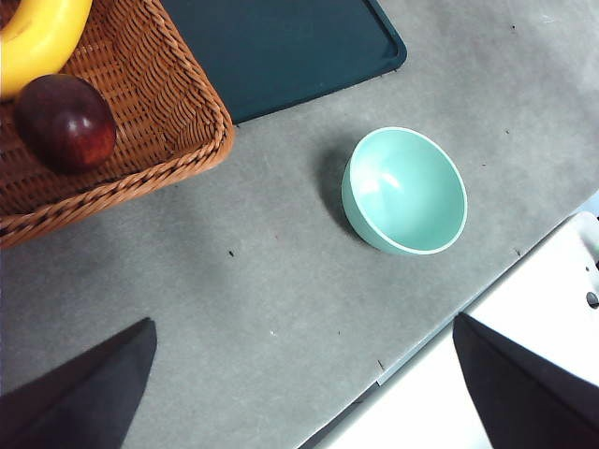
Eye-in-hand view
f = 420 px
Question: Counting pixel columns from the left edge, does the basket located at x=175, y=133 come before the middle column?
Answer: yes

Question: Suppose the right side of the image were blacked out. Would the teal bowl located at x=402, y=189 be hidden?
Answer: yes

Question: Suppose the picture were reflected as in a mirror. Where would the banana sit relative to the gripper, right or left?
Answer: right

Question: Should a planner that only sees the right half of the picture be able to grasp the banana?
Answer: no

